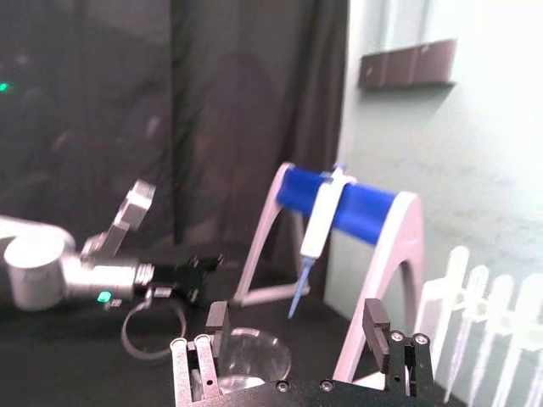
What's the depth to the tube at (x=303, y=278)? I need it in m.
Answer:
0.491 meters or so.
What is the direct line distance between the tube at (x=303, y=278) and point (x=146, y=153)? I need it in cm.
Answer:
I get 53.1 centimeters.
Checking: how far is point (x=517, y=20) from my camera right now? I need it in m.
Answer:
Roughly 0.623 meters.
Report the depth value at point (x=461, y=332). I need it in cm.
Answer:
That's 34.7 centimeters.
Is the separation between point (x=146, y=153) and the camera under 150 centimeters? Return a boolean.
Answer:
true
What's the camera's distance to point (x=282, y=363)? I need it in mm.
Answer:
329 millimeters from the camera.
